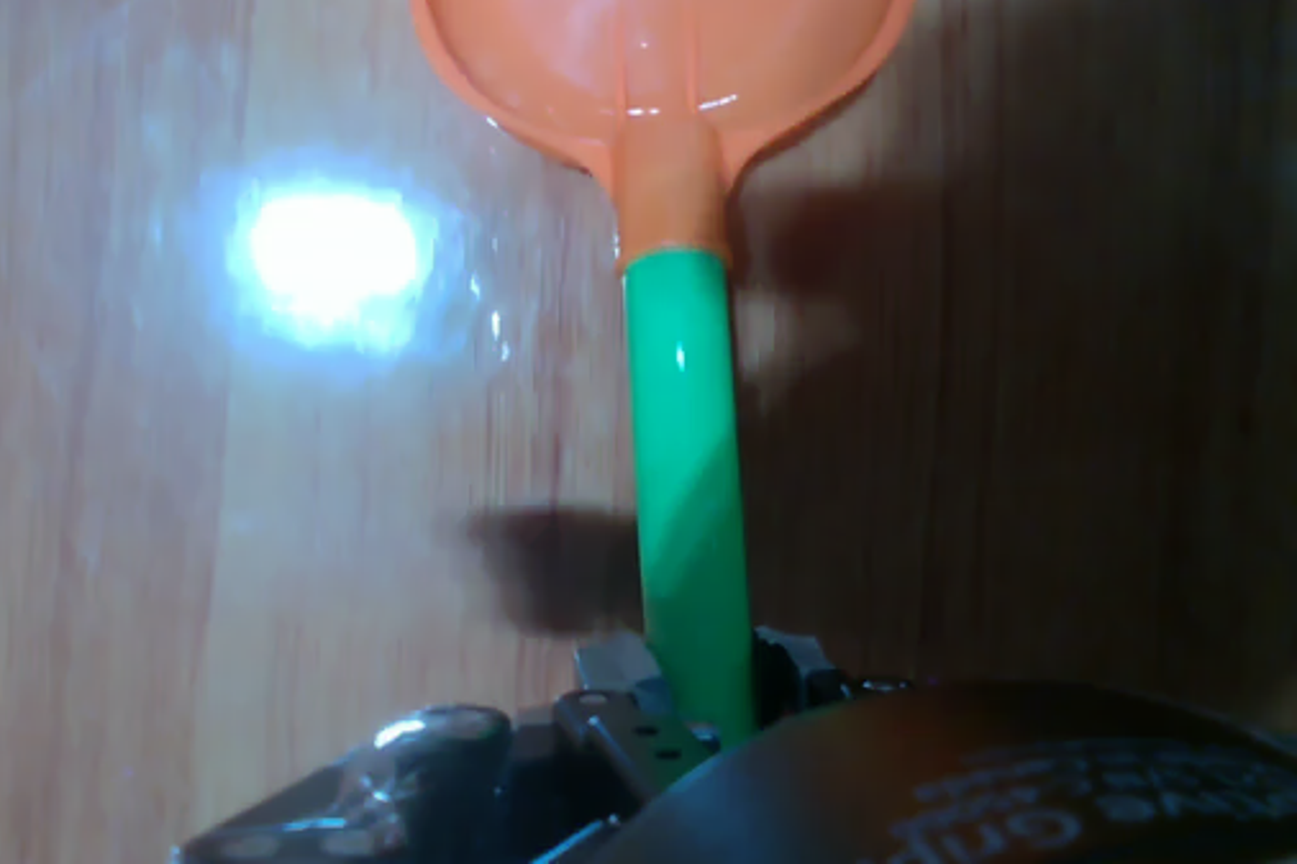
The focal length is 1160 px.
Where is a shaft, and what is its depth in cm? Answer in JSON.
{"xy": [688, 465], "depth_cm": 17.9}
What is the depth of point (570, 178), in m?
0.267
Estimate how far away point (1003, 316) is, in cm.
26.8
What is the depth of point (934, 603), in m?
0.279
